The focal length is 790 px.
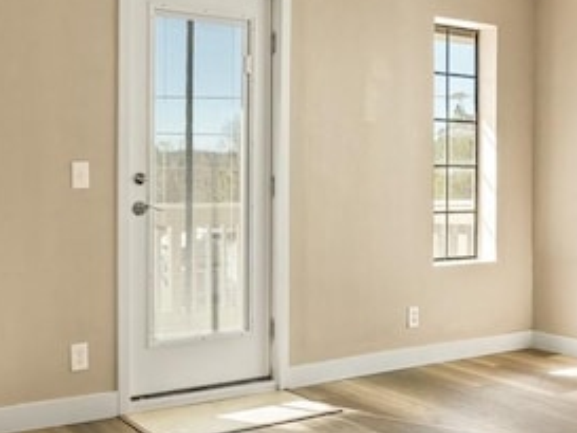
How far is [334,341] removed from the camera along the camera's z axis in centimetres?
470

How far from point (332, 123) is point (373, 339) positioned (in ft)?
4.35

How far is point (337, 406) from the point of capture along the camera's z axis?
4.18m

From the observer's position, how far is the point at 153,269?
13.3 feet

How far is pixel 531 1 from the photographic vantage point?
221 inches

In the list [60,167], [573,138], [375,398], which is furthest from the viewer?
[573,138]

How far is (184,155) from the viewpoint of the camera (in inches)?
163

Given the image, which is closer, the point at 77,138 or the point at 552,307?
the point at 77,138

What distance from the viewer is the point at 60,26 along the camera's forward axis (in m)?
3.62

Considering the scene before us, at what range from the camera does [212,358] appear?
4300 mm

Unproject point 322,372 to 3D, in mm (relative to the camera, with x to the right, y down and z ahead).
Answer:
(189, 891, 4638)

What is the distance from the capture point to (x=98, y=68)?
374 cm

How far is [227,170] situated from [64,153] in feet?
3.15

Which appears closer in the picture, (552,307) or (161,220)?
(161,220)

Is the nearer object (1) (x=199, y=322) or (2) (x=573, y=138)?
(1) (x=199, y=322)

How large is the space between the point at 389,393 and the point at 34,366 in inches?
75.0

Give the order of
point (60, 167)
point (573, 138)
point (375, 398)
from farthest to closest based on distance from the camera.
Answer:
point (573, 138), point (375, 398), point (60, 167)

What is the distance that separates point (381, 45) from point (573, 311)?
7.35 ft

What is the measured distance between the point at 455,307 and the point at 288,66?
2.00m

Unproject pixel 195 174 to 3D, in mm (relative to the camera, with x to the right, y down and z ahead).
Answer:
(-494, -226, 4181)

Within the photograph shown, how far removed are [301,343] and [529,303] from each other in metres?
2.00

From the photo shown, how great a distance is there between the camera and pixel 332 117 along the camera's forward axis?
4630 millimetres

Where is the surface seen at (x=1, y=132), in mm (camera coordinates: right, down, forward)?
(-1286, -378, 3488)
